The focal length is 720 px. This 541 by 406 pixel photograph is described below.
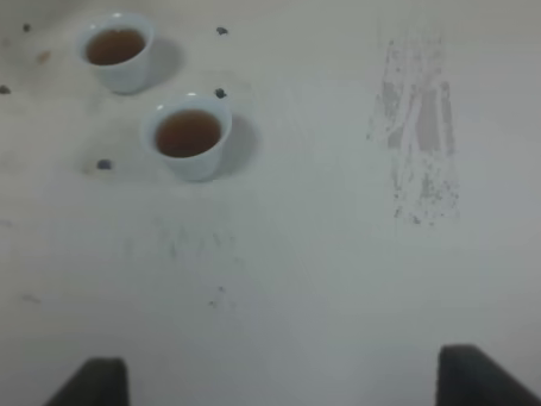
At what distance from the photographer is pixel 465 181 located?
466 millimetres

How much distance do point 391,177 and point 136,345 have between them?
0.193 m

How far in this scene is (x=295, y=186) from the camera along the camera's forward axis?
0.471m

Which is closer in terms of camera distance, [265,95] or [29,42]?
[265,95]

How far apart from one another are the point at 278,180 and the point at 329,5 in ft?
0.599

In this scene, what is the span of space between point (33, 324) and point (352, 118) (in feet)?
0.814

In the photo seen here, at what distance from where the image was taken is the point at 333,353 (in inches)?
15.68

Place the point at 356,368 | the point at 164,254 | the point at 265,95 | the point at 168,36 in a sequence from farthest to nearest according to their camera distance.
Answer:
the point at 168,36 > the point at 265,95 > the point at 164,254 > the point at 356,368

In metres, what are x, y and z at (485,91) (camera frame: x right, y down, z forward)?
(0.151, -0.078, 0.514)

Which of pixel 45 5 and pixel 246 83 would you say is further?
pixel 45 5

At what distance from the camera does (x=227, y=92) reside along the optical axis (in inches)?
20.72

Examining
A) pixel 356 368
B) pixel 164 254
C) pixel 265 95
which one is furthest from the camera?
pixel 265 95

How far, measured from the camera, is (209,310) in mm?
418

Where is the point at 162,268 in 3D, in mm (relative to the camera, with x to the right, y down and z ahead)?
(-66, 40, 437)

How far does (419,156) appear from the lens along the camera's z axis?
1.577 feet

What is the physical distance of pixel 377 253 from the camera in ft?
1.433

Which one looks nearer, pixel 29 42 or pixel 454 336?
pixel 454 336

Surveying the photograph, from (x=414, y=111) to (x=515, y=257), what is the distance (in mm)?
129

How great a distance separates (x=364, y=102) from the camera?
1.682 ft

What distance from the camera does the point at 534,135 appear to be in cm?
48.7

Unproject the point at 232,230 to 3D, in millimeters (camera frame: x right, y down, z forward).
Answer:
(-24, 17, 451)

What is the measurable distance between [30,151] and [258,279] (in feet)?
0.631

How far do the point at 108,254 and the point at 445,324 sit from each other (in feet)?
0.668
